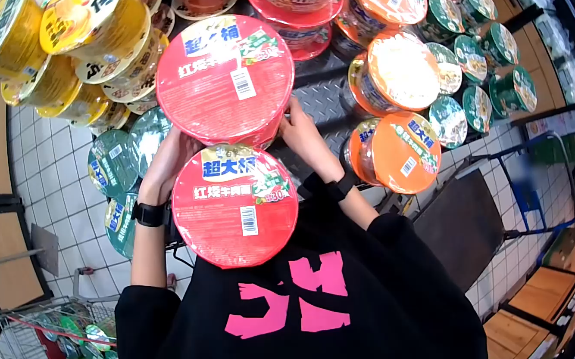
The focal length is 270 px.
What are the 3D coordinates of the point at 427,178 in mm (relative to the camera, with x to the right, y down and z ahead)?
(254, 1, 434)

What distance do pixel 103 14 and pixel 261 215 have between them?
0.295m

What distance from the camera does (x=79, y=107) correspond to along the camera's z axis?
352 mm

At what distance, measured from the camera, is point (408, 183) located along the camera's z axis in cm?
43.3

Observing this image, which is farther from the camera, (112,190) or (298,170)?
(298,170)

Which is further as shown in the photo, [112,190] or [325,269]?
[112,190]

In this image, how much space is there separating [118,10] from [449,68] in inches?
25.93

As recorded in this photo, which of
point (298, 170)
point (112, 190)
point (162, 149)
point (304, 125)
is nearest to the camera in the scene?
point (162, 149)

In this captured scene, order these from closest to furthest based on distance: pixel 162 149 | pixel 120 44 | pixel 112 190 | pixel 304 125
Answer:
pixel 120 44 → pixel 162 149 → pixel 304 125 → pixel 112 190

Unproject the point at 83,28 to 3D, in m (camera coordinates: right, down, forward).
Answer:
(-0.224, -0.164, 0.191)

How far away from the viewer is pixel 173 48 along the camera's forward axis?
0.251 metres

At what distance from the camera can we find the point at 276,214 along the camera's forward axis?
0.304 meters

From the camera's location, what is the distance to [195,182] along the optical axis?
0.987ft

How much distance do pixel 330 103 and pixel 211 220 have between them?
0.417 meters

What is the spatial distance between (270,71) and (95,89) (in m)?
0.343

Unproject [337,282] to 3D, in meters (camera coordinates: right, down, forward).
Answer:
(0.051, 0.103, 0.249)

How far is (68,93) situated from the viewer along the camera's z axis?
30.6 cm

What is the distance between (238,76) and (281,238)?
18.5 centimetres

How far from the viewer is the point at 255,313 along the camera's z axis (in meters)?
0.237

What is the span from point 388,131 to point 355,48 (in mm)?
205

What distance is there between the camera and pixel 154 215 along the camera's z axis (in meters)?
0.359

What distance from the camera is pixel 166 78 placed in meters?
0.251
